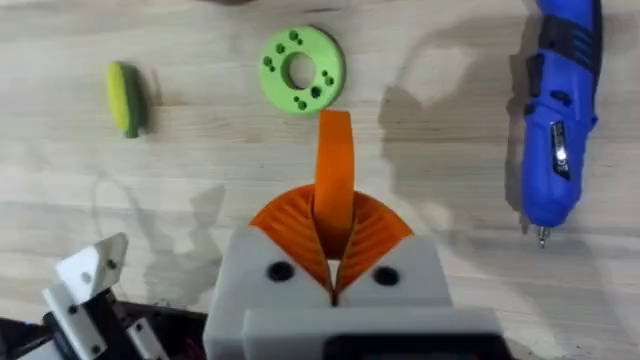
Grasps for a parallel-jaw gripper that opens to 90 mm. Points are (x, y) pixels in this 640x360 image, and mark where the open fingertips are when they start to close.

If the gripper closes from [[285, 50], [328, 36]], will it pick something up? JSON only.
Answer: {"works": false, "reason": "too_narrow"}

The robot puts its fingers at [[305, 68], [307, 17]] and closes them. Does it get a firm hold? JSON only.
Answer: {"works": true}

